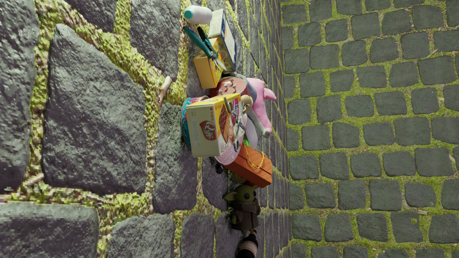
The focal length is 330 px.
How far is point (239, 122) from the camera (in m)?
0.750
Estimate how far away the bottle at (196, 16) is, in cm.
82.8
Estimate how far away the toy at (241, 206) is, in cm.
105.2
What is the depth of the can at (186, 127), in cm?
79.0
